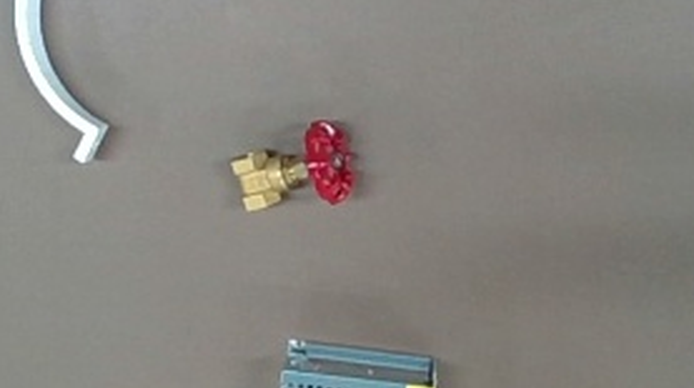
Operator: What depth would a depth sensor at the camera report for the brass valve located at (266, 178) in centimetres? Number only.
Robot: 61.1
